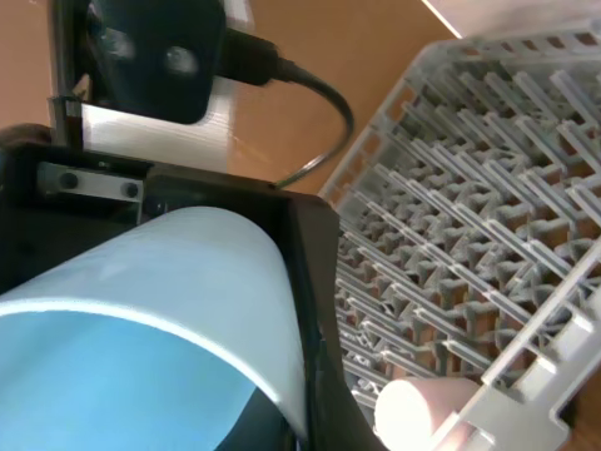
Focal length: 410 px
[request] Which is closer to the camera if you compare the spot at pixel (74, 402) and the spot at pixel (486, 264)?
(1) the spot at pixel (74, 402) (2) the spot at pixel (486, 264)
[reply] 1
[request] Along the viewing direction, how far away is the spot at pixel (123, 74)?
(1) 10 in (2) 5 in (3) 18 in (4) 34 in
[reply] 2
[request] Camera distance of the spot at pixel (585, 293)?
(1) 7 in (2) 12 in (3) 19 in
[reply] 2
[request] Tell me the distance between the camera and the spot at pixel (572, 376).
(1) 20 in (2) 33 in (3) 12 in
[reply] 3
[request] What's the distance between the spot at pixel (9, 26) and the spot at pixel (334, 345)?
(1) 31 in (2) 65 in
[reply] 1
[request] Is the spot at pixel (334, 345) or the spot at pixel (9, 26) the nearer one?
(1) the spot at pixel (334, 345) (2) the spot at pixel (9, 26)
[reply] 1
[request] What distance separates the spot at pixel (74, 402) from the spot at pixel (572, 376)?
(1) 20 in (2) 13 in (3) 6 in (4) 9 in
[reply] 2
